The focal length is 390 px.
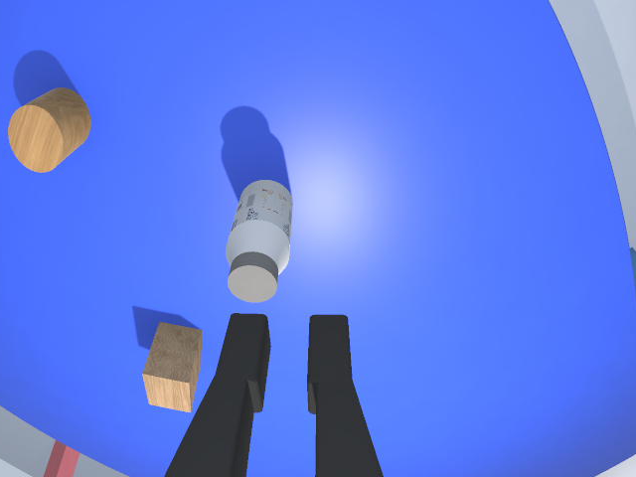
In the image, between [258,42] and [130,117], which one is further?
[130,117]

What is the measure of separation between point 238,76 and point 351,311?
9.50 inches

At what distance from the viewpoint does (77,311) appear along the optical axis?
38.1 cm

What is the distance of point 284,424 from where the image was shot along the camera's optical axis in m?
0.517

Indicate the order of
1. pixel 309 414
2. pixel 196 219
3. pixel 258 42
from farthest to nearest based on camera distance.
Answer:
pixel 309 414
pixel 196 219
pixel 258 42

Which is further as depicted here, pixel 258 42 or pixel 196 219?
pixel 196 219

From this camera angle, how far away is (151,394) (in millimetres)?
353

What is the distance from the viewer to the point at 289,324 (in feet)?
1.279

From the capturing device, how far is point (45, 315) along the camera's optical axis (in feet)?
1.270

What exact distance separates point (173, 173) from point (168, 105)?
55mm

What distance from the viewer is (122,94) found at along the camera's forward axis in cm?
25.1

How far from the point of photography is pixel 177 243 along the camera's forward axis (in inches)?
12.97

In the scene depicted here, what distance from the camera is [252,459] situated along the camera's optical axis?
0.597 metres

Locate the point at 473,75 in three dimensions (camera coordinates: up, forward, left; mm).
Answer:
(117, 248, -110)

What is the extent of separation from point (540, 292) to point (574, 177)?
0.140 metres

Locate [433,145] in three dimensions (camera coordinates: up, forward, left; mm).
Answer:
(70, 281, -87)

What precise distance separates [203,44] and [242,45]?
0.090ft
